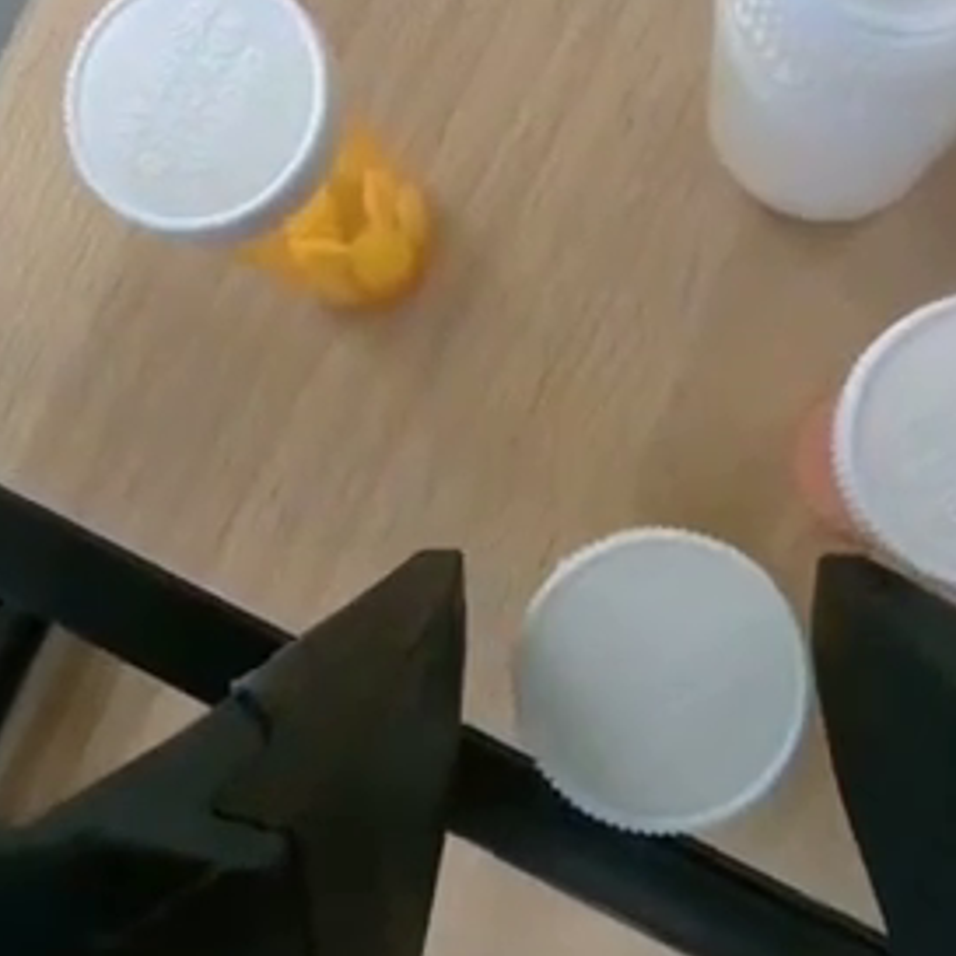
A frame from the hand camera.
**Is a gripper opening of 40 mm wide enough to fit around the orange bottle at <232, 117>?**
Yes

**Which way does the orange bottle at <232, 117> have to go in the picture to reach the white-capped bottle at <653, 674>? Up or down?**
down

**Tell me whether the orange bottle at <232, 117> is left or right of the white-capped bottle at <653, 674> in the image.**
left

